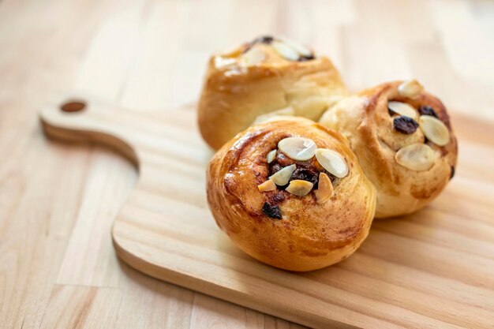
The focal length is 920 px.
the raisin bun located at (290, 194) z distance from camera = 0.382 m.
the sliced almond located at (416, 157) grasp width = 0.012 m.
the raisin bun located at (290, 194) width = 0.072 m.
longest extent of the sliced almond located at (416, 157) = 0.019 m.
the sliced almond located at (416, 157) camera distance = 0.411 m.
